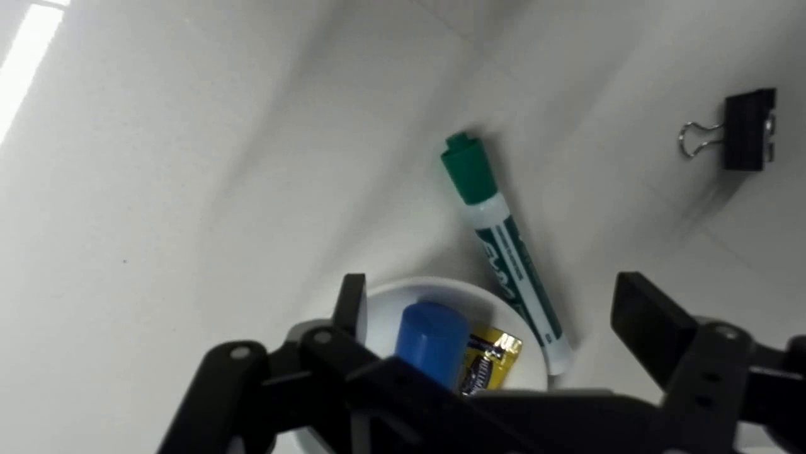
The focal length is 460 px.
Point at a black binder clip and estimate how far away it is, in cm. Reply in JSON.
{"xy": [748, 125], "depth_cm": 19.5}
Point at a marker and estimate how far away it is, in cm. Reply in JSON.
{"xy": [466, 161], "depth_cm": 18.3}
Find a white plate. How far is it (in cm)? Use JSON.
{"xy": [449, 292], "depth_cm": 20.0}
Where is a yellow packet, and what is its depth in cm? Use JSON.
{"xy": [493, 345], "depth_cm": 21.5}
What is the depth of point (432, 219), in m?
0.207
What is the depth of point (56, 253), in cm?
19.5
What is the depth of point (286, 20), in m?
0.176
